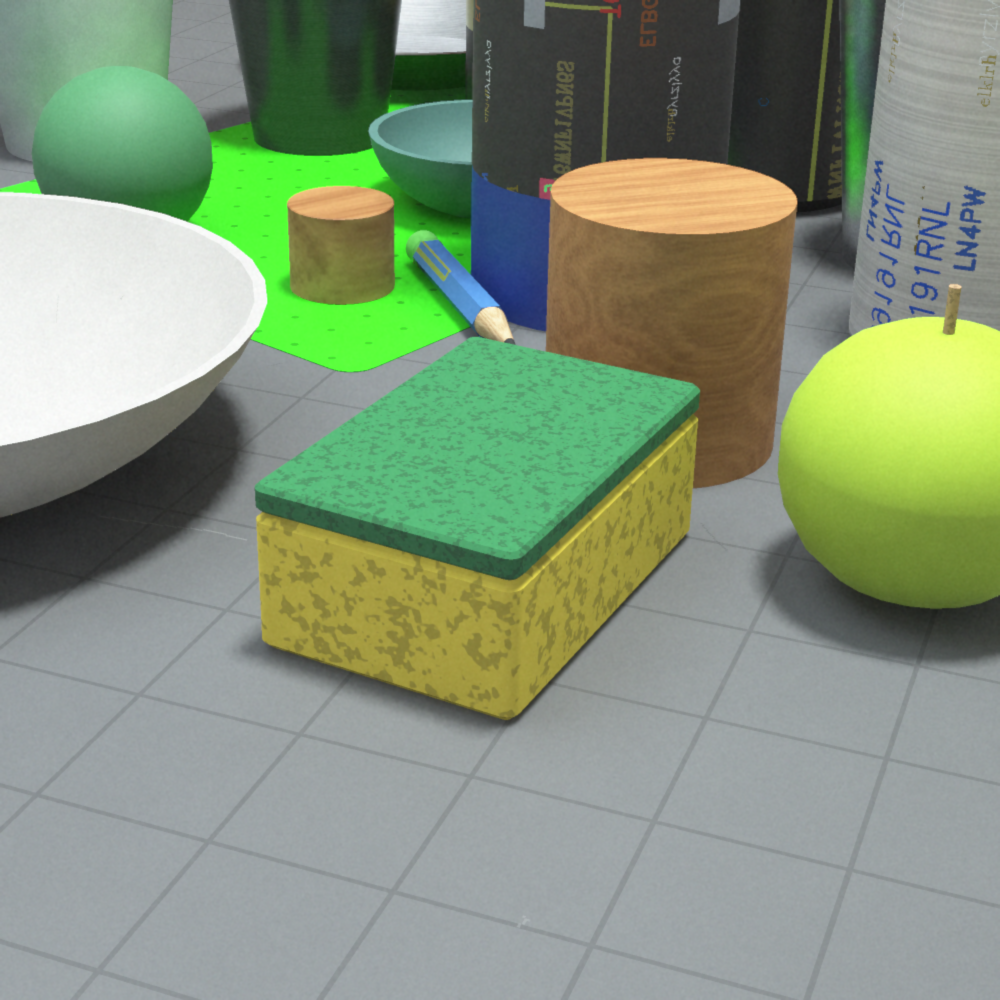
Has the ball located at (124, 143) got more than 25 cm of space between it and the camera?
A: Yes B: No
A

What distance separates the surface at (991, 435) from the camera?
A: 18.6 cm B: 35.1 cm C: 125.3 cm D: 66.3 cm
B

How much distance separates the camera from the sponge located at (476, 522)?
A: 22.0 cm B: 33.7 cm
B

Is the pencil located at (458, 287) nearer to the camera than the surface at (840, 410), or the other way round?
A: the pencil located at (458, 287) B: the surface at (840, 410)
B

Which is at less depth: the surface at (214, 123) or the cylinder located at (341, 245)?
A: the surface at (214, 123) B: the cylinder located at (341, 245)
B

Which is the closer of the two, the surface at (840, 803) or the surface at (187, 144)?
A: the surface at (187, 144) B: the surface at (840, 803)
B

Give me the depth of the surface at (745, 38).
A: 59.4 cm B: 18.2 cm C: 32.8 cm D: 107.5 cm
A

